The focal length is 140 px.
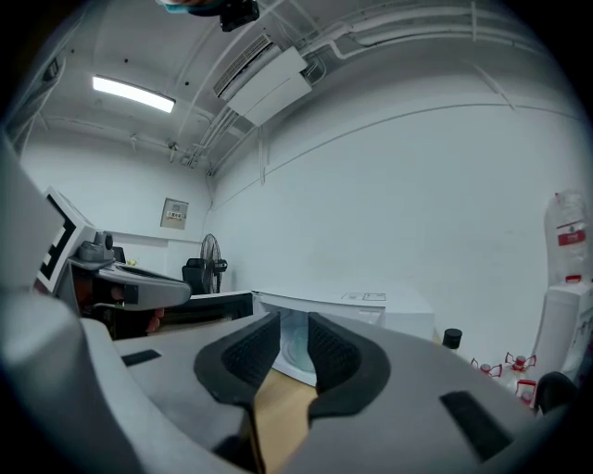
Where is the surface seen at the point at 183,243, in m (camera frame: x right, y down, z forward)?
(-1.970, 0.068, 2.072)

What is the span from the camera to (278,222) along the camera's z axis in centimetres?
128.0

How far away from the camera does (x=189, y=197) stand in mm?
2174

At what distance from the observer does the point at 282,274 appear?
3.864ft

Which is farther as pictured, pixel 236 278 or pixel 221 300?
pixel 236 278

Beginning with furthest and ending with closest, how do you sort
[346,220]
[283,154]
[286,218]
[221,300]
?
[283,154] > [286,218] > [346,220] > [221,300]

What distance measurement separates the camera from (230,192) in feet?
6.540

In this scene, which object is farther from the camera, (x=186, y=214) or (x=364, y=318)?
(x=186, y=214)

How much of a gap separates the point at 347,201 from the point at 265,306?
825 millimetres

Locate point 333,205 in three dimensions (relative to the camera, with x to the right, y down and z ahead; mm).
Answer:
(264, -251, 970)

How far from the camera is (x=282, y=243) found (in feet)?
3.993

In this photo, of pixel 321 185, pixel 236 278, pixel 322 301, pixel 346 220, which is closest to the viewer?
pixel 322 301

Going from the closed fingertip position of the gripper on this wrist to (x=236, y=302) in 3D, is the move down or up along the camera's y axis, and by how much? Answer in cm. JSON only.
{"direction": "down", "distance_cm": 11.2}

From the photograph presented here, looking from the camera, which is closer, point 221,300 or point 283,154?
point 221,300

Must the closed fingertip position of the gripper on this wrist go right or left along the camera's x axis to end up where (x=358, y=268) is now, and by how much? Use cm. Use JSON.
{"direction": "right", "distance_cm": 38.8}

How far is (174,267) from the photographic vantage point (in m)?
1.912

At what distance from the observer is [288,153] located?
133.0 centimetres

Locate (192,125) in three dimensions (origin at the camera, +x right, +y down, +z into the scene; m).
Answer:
(-1.612, -1.782, 1.502)

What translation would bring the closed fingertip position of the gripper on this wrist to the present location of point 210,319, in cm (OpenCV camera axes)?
(-20.6, 14.6, 18.3)

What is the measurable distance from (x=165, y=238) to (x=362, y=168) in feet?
9.372

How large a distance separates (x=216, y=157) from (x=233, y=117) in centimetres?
96.1

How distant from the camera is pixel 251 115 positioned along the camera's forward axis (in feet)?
4.218

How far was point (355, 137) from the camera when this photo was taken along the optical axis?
2.996ft

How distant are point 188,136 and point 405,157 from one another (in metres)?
2.924

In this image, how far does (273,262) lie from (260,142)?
1.483m

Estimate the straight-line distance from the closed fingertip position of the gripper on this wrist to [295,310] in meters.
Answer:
0.501

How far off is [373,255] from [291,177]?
0.989 meters
